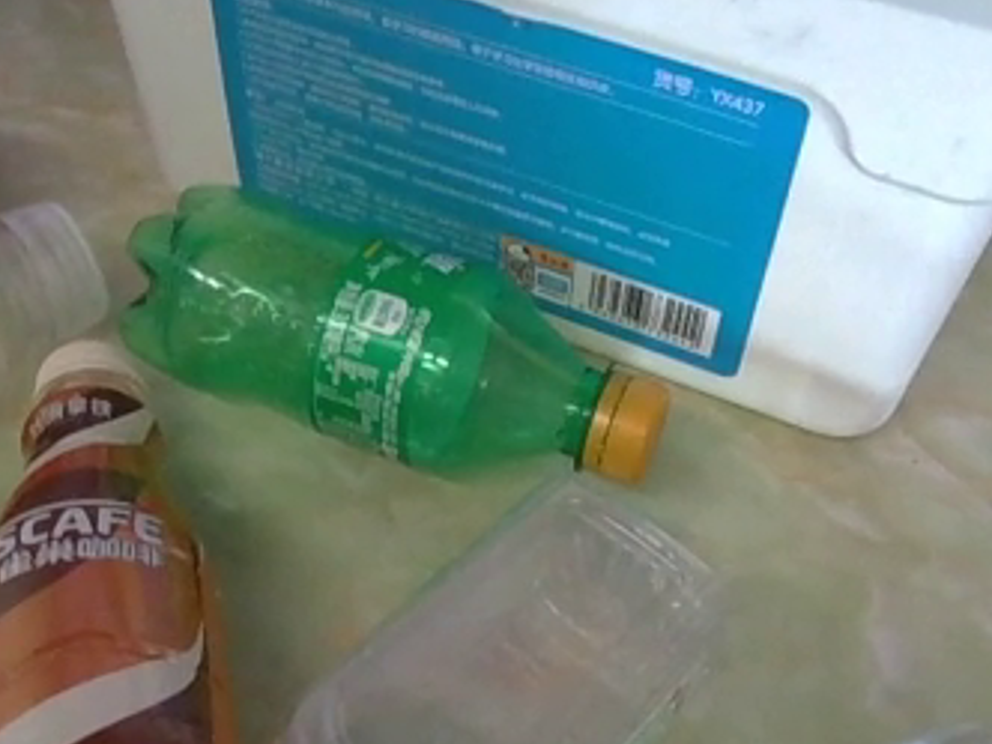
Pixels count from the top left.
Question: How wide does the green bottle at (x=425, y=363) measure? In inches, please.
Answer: Looks like 2.2 in.

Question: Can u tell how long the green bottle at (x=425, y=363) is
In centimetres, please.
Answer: Maybe 15.4 cm.

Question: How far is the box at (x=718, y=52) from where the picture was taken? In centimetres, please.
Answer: The depth is 28.5 cm.

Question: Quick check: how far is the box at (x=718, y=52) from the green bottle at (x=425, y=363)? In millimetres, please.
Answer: approx 108 mm

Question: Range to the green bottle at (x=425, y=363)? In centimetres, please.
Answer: Roughly 31.2 cm.

